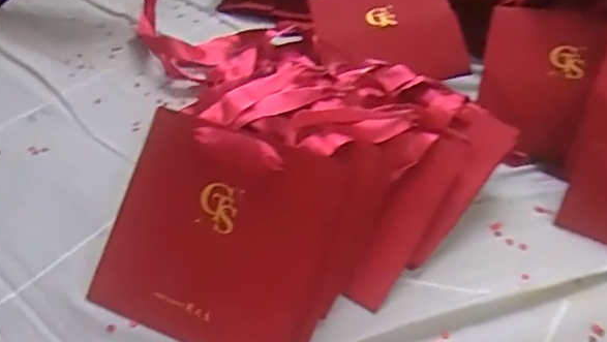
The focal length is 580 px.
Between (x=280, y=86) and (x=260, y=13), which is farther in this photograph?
(x=260, y=13)

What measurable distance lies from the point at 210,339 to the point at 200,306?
0.070 ft

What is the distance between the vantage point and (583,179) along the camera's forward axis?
0.45 meters

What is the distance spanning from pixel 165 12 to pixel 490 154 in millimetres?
422

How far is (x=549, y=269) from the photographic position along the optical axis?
0.41 meters

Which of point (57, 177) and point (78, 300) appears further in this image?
point (57, 177)

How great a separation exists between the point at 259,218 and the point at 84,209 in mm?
163

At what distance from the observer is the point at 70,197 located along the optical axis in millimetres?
456

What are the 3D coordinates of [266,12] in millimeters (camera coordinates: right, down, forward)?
(-44, -190, 698)

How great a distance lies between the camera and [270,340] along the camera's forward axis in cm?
35.4

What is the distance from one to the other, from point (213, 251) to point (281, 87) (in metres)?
0.14

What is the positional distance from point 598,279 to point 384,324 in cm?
16.3

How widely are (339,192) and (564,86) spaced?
281 millimetres

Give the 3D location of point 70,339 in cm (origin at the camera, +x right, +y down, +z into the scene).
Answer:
(-14.7, 10.7, 36.7)

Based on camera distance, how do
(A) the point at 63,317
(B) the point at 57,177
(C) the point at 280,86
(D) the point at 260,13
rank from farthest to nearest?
(D) the point at 260,13, (B) the point at 57,177, (C) the point at 280,86, (A) the point at 63,317

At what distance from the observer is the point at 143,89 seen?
0.58 metres

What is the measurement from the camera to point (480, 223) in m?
0.45

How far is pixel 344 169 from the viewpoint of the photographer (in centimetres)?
36.2

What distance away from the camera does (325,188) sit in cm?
34.6

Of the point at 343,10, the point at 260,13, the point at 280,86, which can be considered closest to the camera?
the point at 280,86

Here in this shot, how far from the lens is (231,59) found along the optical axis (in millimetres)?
602

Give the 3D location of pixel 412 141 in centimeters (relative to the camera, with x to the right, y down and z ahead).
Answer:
(7.8, -2.2, 41.8)
